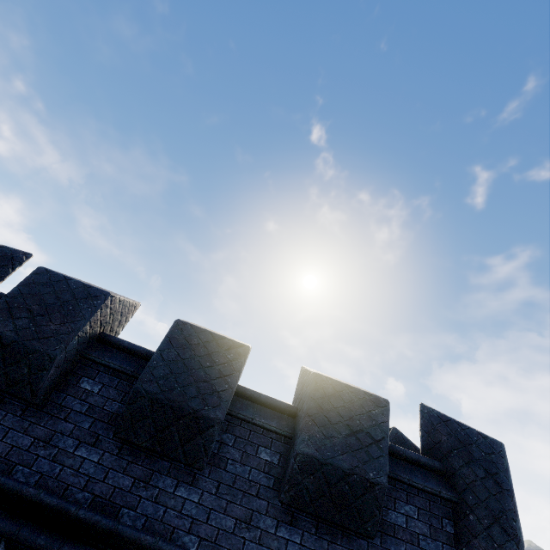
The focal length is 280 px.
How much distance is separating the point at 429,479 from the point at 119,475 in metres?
4.71

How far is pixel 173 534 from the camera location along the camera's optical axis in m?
3.52

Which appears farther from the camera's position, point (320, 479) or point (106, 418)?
point (106, 418)

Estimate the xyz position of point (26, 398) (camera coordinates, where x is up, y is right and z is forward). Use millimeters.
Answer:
(-1710, -3449, 3812)

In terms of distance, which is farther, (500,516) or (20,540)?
(500,516)

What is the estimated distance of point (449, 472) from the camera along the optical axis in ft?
15.0

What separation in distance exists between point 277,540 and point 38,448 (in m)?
3.47

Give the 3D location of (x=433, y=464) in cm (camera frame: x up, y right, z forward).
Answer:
(-318, 266, 461)

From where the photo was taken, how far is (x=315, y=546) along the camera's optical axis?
12.2ft

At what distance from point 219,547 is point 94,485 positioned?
6.03 feet

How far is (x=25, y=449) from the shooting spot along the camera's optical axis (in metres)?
3.72

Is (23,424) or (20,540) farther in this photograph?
(23,424)

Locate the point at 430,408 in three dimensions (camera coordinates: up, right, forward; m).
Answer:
(-2.59, 3.00, 5.32)

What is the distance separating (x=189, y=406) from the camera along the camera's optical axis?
155 inches

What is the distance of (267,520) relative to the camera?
378 centimetres

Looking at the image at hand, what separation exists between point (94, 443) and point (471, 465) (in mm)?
5845

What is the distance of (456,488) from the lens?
441cm

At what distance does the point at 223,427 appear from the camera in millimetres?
4316

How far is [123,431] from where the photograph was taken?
379 cm

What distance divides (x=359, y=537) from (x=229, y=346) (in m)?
3.24

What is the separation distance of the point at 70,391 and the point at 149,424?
1451 mm
